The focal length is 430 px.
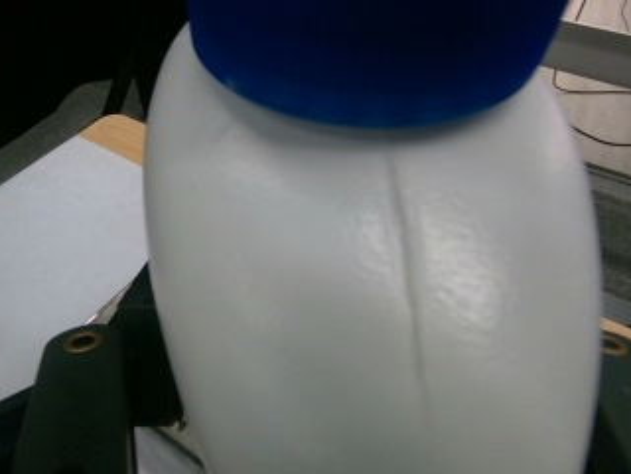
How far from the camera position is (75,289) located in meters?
0.353

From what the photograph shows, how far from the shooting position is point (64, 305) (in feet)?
1.126

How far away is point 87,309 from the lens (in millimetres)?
342

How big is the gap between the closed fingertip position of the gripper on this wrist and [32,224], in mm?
395

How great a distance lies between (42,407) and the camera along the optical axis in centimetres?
5.9

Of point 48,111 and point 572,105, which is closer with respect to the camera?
point 48,111

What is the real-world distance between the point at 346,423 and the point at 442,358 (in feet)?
0.052

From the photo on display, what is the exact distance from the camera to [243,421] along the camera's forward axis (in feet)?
0.201

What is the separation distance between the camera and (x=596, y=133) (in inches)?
63.83

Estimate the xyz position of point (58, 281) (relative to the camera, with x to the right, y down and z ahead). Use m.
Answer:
(-0.226, 0.039, 0.356)

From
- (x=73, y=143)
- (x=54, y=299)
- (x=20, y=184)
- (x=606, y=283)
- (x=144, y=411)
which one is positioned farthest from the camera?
(x=606, y=283)

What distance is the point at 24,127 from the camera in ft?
4.337

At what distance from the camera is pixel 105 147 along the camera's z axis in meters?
0.494

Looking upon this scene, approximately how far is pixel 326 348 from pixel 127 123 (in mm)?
559

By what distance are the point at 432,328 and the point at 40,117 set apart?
1.657m

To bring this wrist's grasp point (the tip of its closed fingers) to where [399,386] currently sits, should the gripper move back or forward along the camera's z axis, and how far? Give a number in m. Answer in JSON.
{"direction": "back", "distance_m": 0.054}

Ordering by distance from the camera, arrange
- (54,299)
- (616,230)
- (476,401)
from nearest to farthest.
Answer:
(476,401) → (54,299) → (616,230)

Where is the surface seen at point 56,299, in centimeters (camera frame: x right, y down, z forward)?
(-22.1, 5.3, 34.5)

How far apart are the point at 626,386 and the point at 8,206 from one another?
49.6 cm

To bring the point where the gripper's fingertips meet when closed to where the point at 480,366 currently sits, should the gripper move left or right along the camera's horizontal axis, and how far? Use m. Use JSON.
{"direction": "right", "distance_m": 0.024}

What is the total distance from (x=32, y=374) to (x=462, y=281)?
0.351m

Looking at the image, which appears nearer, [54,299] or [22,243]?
[54,299]

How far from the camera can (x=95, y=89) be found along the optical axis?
1505 millimetres

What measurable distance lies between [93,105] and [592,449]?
1.717 m

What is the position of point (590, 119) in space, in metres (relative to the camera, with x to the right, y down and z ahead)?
(1.008, -0.434, 1.673)

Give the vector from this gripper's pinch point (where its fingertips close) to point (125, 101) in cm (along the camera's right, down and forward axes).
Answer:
(-68.3, -49.3, 136.7)

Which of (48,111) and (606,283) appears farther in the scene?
(48,111)
